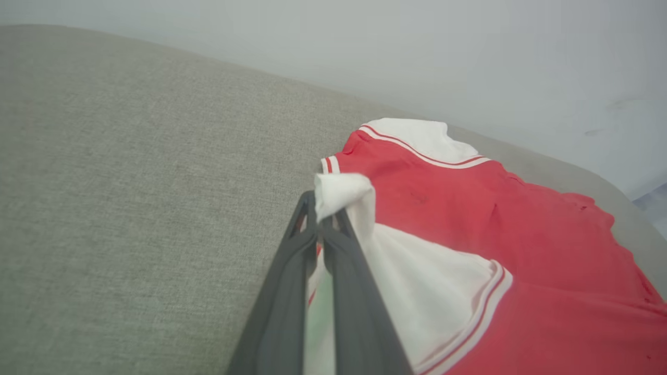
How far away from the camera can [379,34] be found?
0.465m

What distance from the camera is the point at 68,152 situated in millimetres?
177

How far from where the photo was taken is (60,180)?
0.163 metres

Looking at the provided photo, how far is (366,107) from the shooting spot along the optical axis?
0.363 m

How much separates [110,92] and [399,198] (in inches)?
11.22

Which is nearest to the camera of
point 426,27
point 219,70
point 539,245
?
point 539,245

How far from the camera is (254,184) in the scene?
20.7 centimetres

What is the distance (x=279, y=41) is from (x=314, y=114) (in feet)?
0.856

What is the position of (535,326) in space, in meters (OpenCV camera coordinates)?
(0.163, 0.118, 0.196)

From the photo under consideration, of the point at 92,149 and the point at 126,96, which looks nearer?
the point at 92,149

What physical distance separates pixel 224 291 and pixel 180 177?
93mm

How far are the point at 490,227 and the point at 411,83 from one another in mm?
381

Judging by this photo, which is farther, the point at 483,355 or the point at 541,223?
the point at 541,223

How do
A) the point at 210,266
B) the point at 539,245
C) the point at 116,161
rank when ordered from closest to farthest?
1. the point at 210,266
2. the point at 116,161
3. the point at 539,245

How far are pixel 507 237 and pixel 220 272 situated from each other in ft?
0.861

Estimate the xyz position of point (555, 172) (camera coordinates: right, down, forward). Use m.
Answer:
(0.371, -0.011, 0.410)

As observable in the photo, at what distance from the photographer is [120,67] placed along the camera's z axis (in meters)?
0.262

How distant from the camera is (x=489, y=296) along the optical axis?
0.196 metres

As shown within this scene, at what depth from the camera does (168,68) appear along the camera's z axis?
11.28 inches

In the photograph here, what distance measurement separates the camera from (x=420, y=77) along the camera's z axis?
1.733ft

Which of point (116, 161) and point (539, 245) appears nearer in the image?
point (116, 161)

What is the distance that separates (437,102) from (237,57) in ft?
1.420

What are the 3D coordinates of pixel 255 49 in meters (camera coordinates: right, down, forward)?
(-0.145, -0.248, 0.483)
